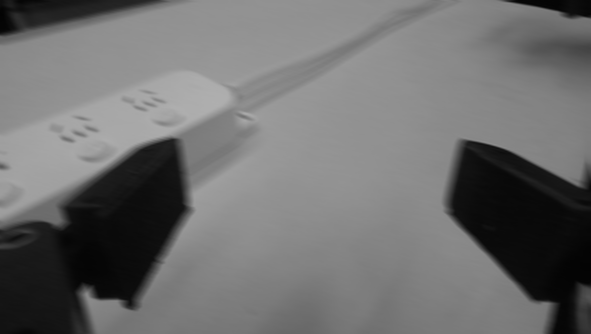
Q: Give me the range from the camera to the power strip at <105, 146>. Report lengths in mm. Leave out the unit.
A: 153
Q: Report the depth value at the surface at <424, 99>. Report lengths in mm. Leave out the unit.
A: 264
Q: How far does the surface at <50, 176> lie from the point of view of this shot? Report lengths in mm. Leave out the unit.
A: 141
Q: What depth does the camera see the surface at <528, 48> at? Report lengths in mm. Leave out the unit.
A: 366
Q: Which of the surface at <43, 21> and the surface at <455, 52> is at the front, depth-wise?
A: surface at <455, 52>
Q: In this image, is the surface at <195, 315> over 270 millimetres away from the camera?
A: no
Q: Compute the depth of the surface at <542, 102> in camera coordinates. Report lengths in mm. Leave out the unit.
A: 266
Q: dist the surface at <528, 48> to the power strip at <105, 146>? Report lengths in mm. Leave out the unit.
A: 460
